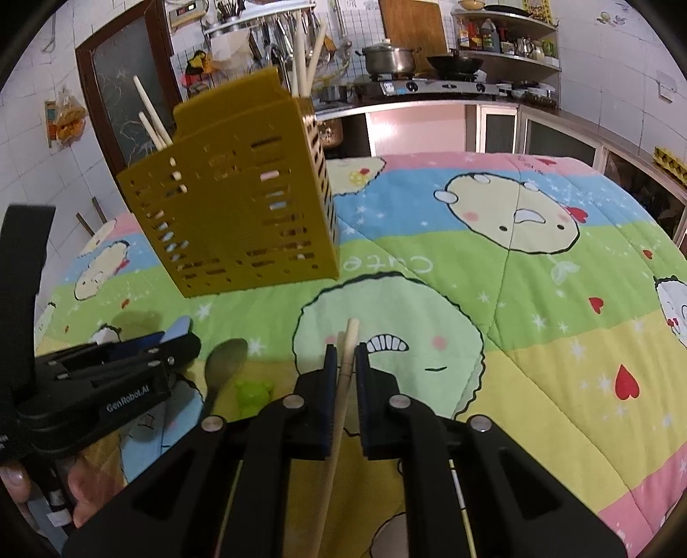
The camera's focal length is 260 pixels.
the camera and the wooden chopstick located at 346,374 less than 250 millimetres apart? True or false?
true
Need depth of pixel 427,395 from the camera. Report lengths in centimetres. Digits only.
12.4
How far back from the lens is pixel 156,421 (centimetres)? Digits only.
12.8
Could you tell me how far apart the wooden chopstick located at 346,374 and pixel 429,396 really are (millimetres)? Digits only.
47
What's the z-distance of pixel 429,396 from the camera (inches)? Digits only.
4.8
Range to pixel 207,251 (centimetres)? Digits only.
18.2
